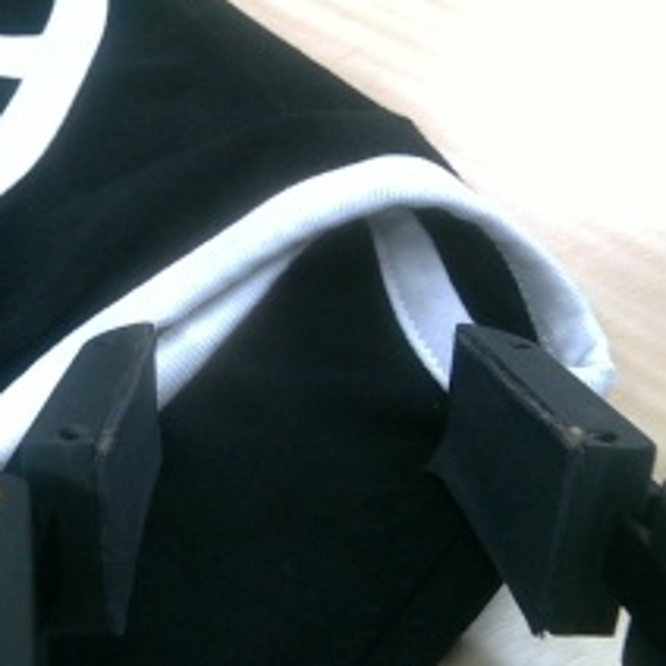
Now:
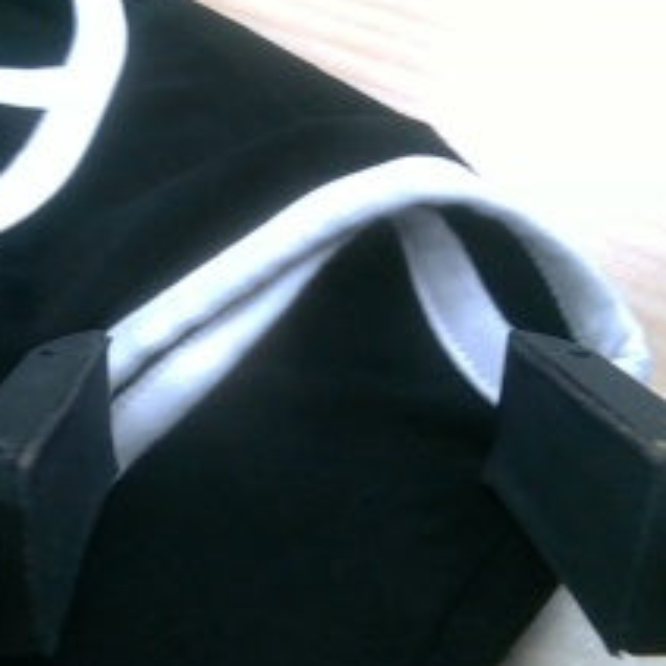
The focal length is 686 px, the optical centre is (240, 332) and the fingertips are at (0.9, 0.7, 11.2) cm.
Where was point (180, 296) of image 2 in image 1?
[282, 206]
